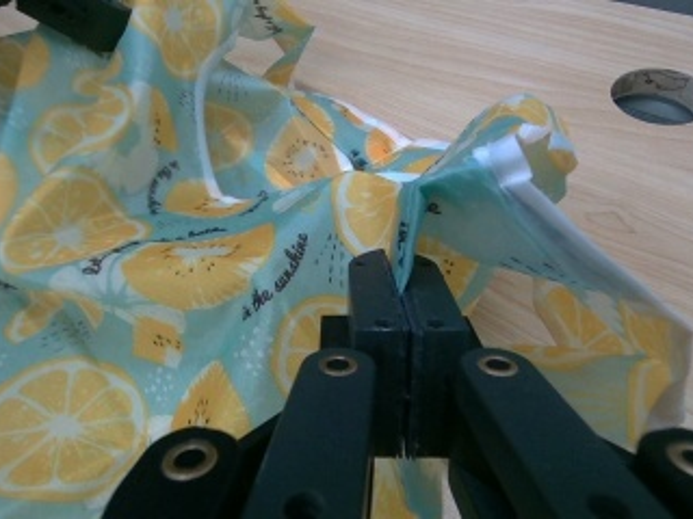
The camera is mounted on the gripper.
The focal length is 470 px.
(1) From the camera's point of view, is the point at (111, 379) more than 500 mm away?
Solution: no
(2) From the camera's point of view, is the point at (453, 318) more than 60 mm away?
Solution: yes
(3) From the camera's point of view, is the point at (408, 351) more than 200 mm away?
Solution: no
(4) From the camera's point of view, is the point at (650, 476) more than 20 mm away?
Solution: yes
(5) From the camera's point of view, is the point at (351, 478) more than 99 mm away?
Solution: no
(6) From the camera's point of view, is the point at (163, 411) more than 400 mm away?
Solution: no
